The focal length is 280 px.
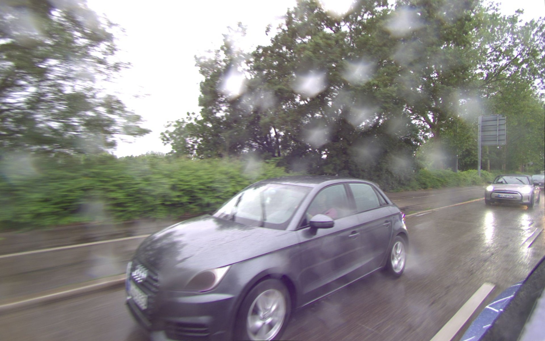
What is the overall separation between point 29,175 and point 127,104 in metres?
4.70

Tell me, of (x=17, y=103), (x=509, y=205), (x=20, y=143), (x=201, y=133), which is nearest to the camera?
(x=20, y=143)

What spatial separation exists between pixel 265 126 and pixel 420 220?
790 cm

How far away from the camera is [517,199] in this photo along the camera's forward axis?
12210 millimetres

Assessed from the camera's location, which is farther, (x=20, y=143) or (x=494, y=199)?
(x=494, y=199)

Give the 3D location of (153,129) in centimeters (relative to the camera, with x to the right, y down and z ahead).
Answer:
(-351, -111, 862)

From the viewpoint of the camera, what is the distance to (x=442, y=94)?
13.5 meters

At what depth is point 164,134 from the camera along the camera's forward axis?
19593 mm

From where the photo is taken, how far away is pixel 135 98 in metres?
10.1

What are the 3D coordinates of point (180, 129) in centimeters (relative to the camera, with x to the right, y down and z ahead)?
(-658, -270, 2111)

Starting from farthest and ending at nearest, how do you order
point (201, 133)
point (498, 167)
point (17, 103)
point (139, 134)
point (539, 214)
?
point (498, 167)
point (201, 133)
point (17, 103)
point (539, 214)
point (139, 134)

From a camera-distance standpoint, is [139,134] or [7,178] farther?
[139,134]

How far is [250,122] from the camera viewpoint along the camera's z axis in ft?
53.4

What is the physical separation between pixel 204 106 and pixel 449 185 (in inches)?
825

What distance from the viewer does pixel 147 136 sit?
28.5ft

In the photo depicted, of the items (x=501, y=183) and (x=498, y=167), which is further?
(x=498, y=167)

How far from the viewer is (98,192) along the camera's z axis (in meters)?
6.87

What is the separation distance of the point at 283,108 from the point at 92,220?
9.19 meters

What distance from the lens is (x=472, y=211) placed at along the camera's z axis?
34.0 feet

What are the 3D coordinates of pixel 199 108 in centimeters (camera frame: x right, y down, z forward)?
(-467, -381, 1901)

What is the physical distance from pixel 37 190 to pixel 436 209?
41.9 feet

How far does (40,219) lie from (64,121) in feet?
11.7

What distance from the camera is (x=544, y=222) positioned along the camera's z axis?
8.07 meters
